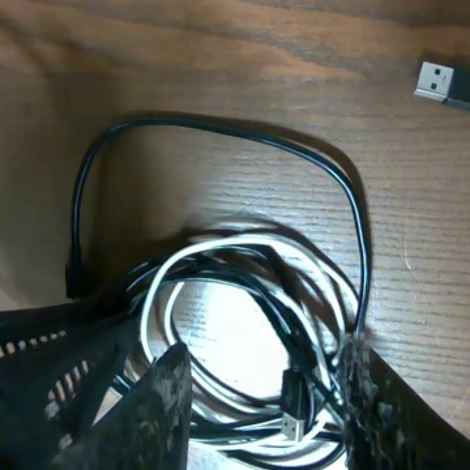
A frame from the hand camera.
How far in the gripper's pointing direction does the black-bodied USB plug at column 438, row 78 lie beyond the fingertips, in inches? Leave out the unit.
4.2
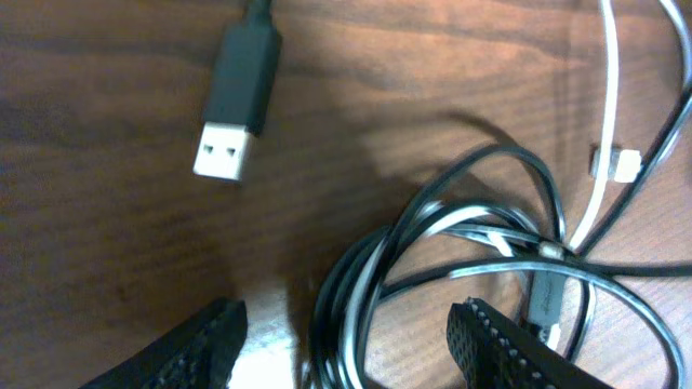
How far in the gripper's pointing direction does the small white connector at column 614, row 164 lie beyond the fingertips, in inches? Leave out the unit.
3.5
